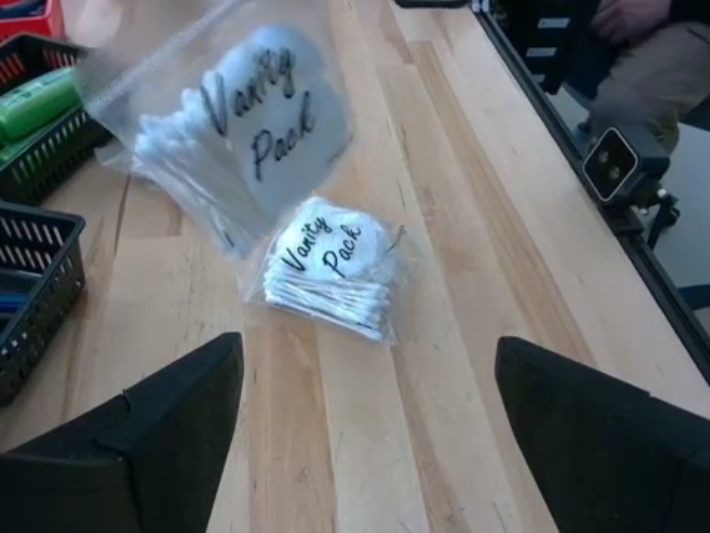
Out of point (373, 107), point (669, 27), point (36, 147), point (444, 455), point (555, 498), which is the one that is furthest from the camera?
point (669, 27)

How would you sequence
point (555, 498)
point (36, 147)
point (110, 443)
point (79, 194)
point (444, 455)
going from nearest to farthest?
point (110, 443) < point (555, 498) < point (444, 455) < point (36, 147) < point (79, 194)

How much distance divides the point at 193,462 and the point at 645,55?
3.964 ft

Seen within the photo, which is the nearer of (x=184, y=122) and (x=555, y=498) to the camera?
(x=555, y=498)

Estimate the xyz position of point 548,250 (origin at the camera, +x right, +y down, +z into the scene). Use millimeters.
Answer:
(139, -11, 353)

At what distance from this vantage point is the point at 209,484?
8.5 cm

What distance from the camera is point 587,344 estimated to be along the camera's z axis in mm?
308

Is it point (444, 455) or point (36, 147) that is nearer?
point (444, 455)

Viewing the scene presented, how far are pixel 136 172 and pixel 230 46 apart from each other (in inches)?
8.97

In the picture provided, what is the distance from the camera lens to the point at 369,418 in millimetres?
265

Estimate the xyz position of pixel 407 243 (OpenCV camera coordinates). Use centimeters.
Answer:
(3.7, -1.6, 34.7)

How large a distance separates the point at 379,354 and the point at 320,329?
0.130 ft

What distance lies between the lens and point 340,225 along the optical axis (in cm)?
31.2

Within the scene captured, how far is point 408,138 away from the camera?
0.423 metres

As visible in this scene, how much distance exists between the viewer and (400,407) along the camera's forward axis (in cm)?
27.0

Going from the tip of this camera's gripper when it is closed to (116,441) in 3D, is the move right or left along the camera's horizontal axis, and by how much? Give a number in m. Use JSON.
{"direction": "left", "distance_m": 0.034}

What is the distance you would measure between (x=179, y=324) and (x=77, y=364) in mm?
61

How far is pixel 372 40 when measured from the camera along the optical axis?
52.2 centimetres

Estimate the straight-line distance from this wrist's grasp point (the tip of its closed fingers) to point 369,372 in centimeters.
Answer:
17.8

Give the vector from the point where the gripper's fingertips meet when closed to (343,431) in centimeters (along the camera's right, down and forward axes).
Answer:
(-1.0, 7.0, 14.9)

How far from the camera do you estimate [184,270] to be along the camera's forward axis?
31.6cm

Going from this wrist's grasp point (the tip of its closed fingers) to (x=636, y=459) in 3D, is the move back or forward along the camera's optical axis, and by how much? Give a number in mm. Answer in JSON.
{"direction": "back", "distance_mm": 43}

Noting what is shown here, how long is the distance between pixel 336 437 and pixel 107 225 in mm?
221

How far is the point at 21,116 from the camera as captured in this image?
12.95 inches

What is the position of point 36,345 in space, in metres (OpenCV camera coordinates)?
(-0.177, 0.044, 0.254)

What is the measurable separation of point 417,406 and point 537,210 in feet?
0.632
